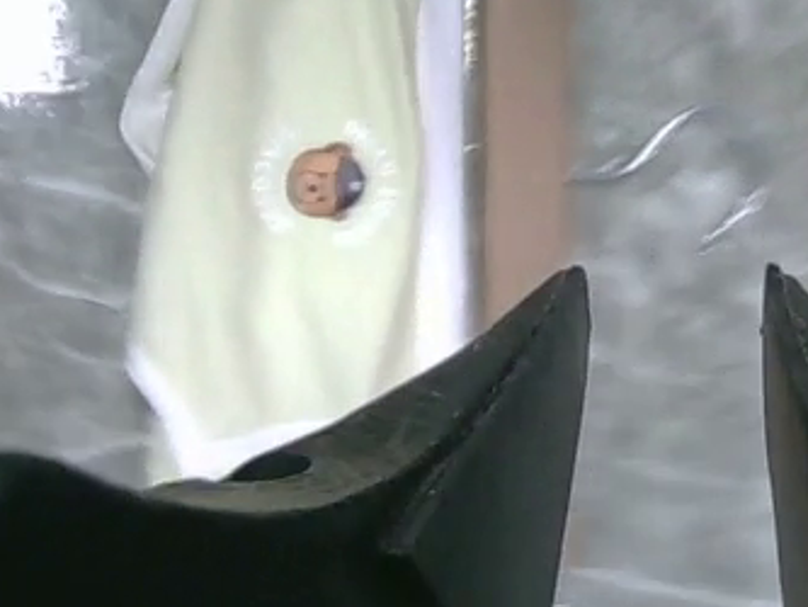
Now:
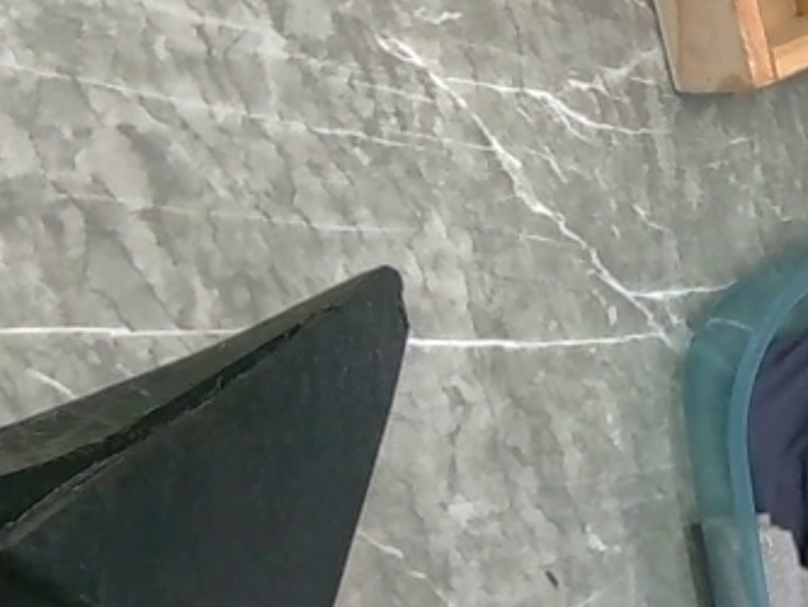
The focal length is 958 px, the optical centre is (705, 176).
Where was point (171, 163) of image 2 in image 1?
hidden
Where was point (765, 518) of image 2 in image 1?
out of view
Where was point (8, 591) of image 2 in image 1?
on the gripper
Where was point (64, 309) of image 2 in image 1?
hidden
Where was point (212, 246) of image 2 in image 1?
hidden
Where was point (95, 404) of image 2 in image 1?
on the gripper
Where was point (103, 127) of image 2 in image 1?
hidden
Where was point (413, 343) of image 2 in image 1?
[728, 599]
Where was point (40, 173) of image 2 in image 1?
hidden
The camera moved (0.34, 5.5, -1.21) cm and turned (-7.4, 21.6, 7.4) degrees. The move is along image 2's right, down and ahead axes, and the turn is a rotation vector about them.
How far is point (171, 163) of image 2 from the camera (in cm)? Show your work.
In image 1: hidden, so can't triangulate
Depth by eye ≈ 30.8 cm
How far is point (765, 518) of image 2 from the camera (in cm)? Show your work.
In image 1: out of view, so can't triangulate
Depth by eye ≈ 48.3 cm
